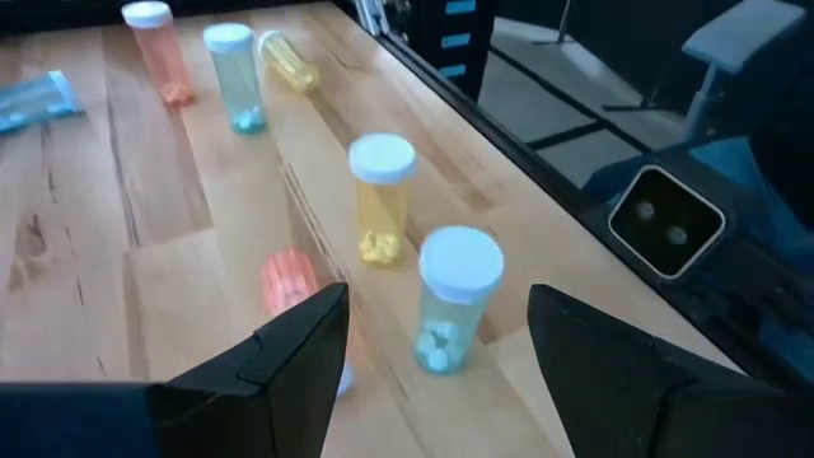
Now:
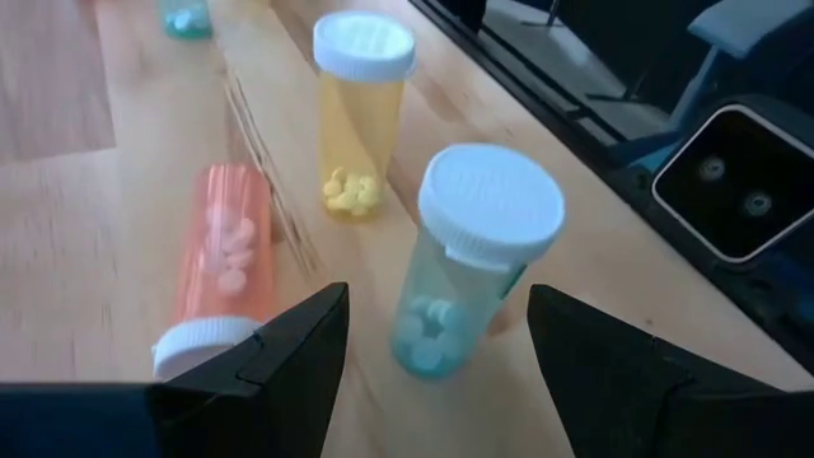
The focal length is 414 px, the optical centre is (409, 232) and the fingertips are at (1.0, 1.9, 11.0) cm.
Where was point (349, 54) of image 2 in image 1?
[371, 168]
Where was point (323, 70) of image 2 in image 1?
[358, 178]
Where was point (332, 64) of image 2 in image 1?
[363, 175]
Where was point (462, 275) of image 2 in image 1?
[450, 308]
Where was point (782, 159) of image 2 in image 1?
[688, 204]
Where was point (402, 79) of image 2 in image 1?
[407, 180]
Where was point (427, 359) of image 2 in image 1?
[439, 362]
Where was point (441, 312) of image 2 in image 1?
[446, 330]
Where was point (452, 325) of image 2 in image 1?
[453, 339]
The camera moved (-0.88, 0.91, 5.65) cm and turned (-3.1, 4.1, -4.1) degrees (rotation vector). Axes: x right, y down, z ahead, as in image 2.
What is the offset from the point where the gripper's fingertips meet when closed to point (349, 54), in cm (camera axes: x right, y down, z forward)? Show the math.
Same point in image 1: (371, 168)
Lens distortion: small
Without the rotation = (371, 168) rotated by (3.1, -4.1, 4.1) degrees = (346, 140)
Disparity in y = 140 - 54 = 86 px
Pixels from centre = 140 - 232 = -92 px
Depth = (focal length * move down - pixels from centre * move ahead) / disparity = (414 * 0.91 - (-92) * 5.65) / 86 = (376.74 - (-519.8)) / 86 = 896.54 / 86 = 10.4 cm
Right of the camera = (x - centre x) * depth / focal length = (349 - 409) * 10.4 / 414 = -1.5 cm
Down from the camera = (y - centre y) * depth / focal length = (54 - 232) * 10.4 / 414 = -4.5 cm
Offset = (right, down, depth) - fingertips = (-1.5, -4.5, 10.4) - (1.0, 1.9, 11.0) = (-2.5, -6.4, -0.6) cm
If I closed now, would that point be between the fingertips? no
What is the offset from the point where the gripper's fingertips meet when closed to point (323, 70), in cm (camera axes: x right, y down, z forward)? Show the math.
Same point in image 1: (358, 178)
Lens distortion: small
Without the rotation = (358, 178) rotated by (3.1, -4.1, 4.1) degrees = (332, 150)
Disparity in y = 150 - 70 = 80 px
Pixels from centre = 150 - 232 = -82 px
Depth = (focal length * move down - pixels from centre * move ahead) / disparity = (414 * 0.91 - (-82) * 5.65) / 80 = (376.74 - (-463.3)) / 80 = 840.04 / 80 = 10.5 cm
Right of the camera = (x - centre x) * depth / focal length = (323 - 409) * 10.5 / 414 = -2.2 cm
Down from the camera = (y - centre y) * depth / focal length = (70 - 232) * 10.5 / 414 = -4.1 cm
Offset = (right, down, depth) - fingertips = (-2.2, -4.1, 10.5) - (1.0, 1.9, 11.0) = (-3.2, -6.0, -0.5) cm
If I closed now, would that point be between the fingertips? no
